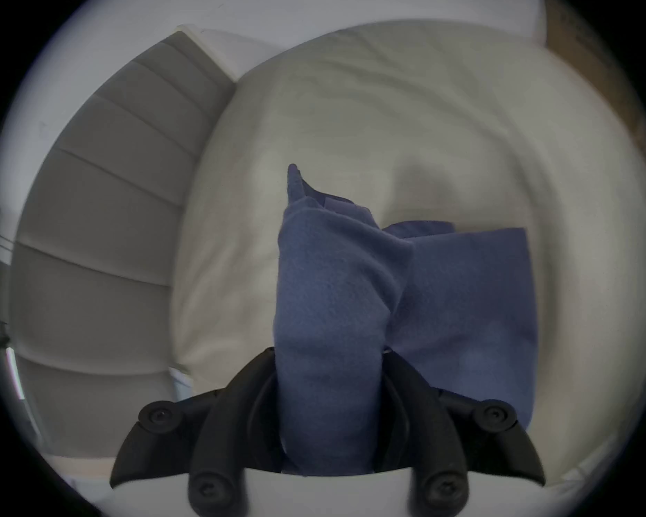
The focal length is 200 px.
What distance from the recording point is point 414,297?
134 mm

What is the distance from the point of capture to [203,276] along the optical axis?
27.9 centimetres

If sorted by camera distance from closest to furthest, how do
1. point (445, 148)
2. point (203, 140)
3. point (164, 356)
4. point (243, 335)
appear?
point (445, 148) < point (243, 335) < point (164, 356) < point (203, 140)

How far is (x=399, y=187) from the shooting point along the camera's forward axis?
17.1 centimetres

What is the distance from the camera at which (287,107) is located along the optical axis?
0.295 metres

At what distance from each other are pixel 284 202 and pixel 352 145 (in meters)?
0.107

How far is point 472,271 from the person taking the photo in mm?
128

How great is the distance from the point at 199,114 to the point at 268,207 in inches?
16.78

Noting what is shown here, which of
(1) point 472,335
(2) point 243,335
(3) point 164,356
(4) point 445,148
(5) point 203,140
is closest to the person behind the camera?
(1) point 472,335

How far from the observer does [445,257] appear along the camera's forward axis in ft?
0.443

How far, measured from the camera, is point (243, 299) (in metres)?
0.226

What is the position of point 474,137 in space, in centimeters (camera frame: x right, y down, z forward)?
(16.2, -13.0, 14.3)

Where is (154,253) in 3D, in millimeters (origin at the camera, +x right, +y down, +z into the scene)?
(-300, -9, 269)

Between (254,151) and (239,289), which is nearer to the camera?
(239,289)

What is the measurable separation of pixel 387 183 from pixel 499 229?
11.3 centimetres

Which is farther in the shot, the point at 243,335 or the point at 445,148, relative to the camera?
the point at 243,335

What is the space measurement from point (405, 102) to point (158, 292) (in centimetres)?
48.0

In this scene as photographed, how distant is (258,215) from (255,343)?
16.1 centimetres

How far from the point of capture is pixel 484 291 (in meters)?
0.123

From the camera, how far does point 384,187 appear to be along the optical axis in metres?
0.178

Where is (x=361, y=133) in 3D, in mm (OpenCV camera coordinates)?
(47, -152, 205)

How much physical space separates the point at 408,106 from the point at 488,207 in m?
0.161
